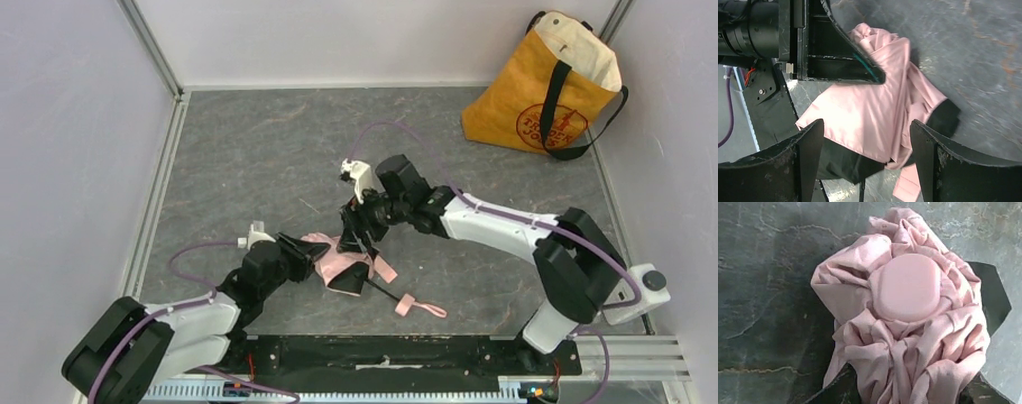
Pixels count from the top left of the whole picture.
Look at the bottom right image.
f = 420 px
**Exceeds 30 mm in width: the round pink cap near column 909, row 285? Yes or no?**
No

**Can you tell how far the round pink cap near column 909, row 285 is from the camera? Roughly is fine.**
Looks like 10 cm.

